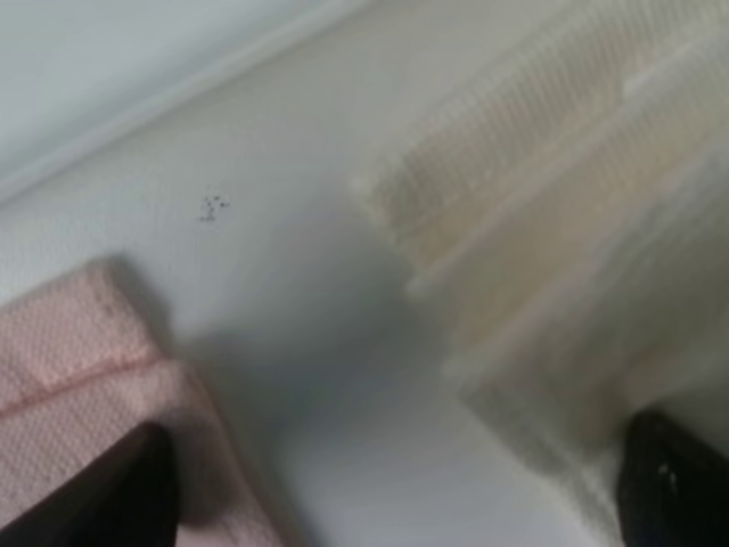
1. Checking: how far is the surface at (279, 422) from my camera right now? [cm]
~11.0 centimetres
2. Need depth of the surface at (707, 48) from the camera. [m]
~0.101 metres
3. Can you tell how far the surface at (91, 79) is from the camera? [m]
~0.098 metres
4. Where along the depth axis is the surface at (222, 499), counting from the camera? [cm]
~11.1 centimetres
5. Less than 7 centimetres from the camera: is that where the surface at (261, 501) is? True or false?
False
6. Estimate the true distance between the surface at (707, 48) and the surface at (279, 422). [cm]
~8.5 centimetres
